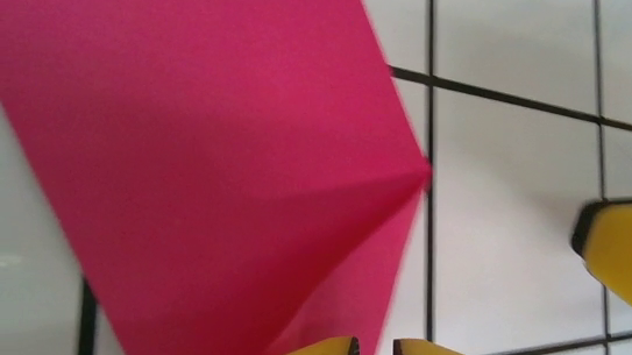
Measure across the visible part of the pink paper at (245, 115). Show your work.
Physical size ≈ 10.2 cm
Edge pixels: (47, 197), (381, 60)
Apparent size = √((381 − 47)² + (197 − 60)²) = 361 px
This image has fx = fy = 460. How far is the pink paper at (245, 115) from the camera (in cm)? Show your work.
Distance = focal length × physical size / apparent size = 460 × 10.2 / 361 = 13.0 cm
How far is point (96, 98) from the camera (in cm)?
11.0
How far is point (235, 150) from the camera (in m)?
0.127
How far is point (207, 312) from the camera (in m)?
0.120
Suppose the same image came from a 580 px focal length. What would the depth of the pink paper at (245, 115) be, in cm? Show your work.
Distance = focal length × physical size / apparent size = 580 × 10.2 / 361 = 16.4 cm
